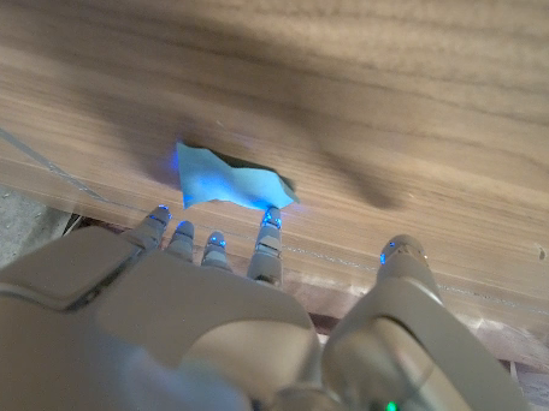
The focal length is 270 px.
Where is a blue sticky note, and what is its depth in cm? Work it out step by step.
Location: (225, 183)
Endpoints: (177, 172), (292, 203)
Span in pixels = √((292 − 177)² + (203 − 172)²) = 119 px
Actual span ≈ 7.3 cm
Distance from the camera = focal length × actual span ÷ span in pixels = 270 × 7.3 ÷ 119 = 16.6 cm
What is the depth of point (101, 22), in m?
0.080
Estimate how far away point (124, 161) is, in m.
0.192
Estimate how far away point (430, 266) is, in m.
0.260
